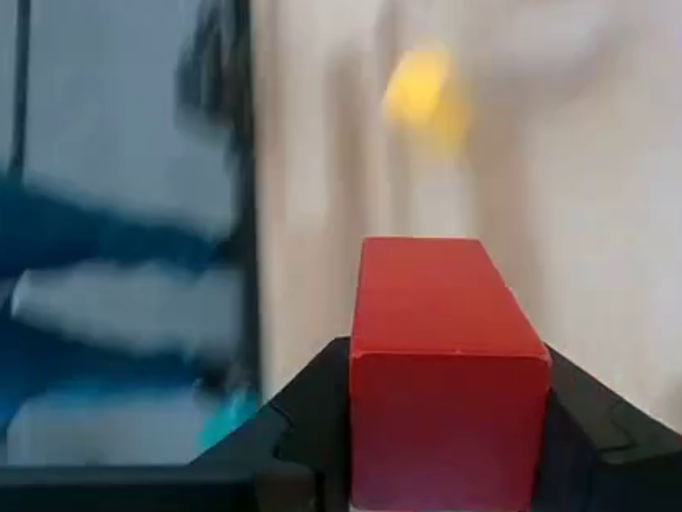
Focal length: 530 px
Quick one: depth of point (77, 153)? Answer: Point (77, 153) lies at roughly 179.0 cm from the camera.
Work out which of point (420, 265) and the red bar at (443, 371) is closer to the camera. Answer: Of point (420, 265) and the red bar at (443, 371), the one in front from the camera's view is the red bar at (443, 371).
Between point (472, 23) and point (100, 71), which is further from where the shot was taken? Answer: Between point (100, 71) and point (472, 23), the more distant from the lens is point (100, 71).
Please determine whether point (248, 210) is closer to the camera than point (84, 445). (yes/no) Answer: yes
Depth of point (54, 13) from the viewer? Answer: Point (54, 13) appears at a camera distance of 194.8 cm.
